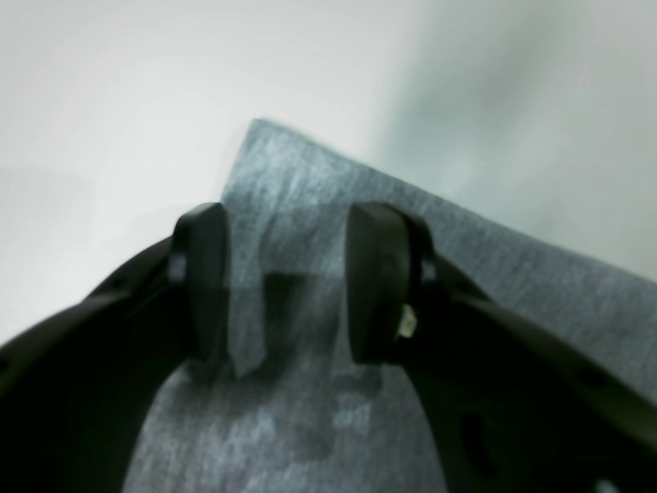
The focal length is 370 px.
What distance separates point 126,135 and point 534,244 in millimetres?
159

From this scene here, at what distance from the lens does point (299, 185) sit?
13.5cm

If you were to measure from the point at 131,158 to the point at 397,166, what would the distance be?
9.5 cm

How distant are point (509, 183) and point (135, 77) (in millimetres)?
144

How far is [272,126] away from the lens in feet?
0.437

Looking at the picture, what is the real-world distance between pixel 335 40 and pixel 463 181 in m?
0.071

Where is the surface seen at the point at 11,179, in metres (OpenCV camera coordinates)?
(-0.105, -0.023, 0.115)

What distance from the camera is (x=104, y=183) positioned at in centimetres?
12.1

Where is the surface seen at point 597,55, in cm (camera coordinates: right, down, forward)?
(10.9, -7.8, 15.9)

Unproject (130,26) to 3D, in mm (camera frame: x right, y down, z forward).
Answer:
(-68, -75, 122)

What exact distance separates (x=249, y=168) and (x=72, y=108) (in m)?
0.062

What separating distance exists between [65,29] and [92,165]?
0.152ft

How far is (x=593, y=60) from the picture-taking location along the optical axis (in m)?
0.159

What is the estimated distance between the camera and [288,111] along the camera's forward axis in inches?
5.27

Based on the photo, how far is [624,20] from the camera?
0.162 metres

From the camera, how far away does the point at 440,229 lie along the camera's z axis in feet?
0.480

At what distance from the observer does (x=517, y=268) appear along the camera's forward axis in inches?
6.02

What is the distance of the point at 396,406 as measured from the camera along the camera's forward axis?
5.61 inches
